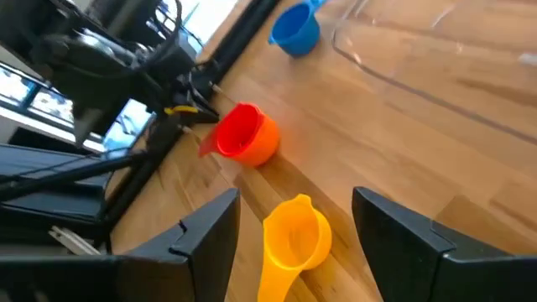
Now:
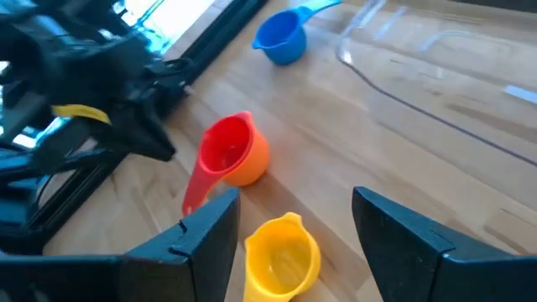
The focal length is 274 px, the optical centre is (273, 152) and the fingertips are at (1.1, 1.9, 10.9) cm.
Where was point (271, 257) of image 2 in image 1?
[286, 234]
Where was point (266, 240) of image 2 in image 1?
[281, 219]
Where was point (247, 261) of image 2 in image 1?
[265, 239]
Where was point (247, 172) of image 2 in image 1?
[257, 153]
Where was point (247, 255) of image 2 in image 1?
[264, 234]
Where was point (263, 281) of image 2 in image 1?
[279, 256]
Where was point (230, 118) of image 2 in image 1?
[242, 106]
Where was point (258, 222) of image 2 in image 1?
[273, 201]
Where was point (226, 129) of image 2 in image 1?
[238, 116]
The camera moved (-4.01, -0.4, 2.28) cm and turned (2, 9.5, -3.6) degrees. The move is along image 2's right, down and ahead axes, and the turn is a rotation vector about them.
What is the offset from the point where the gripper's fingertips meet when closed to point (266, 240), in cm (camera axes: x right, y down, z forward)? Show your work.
Match in image 1: (281, 219)
Lens distortion: small
Without the rotation = (281, 219) rotated by (-2, -9.5, 3.6) degrees = (231, 229)
Shift in x = 231 − 266 = -35 px
Pixels from centre = 231 − 273 = -42 px
Depth = (focal length × move right − pixels from centre × move ahead) / shift = (274 × (-4.01) − (-42) × 2.28) / (-35) = (-1098.74 − (-95.76)) / (-35) = -1002.98 / (-35) = 28.7 cm
Right of the camera = (x − centre x) × depth / focal length = (266 − 273) × 28.7 / 274 = -0.7 cm
Down from the camera = (y − centre y) × depth / focal length = (240 − 152) × 28.7 / 274 = 9.2 cm
Offset = (right, down, depth) − fingertips = (-0.7, 9.2, 28.7) − (1.1, 1.9, 10.9) = (-1.8, 7.3, 17.8) cm
Is that point where the fingertips would close? no
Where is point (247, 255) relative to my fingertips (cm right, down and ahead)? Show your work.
Match in image 1: (264, 234)
Lens distortion: small
Without the rotation = (264, 234) rotated by (-2, -9.5, 3.6) degrees = (212, 244)
Shift in x = 212 − 247 = -35 px
Pixels from centre = 212 − 273 = -61 px
Depth = (focal length × move right − pixels from centre × move ahead) / shift = (274 × (-4.01) − (-61) × 2.28) / (-35) = (-1098.74 − (-139.08)) / (-35) = -959.66 / (-35) = 27.4 cm
Right of the camera = (x − centre x) × depth / focal length = (247 − 273) × 27.4 / 274 = -2.6 cm
Down from the camera = (y − centre y) × depth / focal length = (255 − 152) × 27.4 / 274 = 10.3 cm
Offset = (right, down, depth) − fingertips = (-2.6, 10.3, 27.4) − (1.1, 1.9, 10.9) = (-3.7, 8.4, 16.5) cm
Is that point where the fingertips would close? no
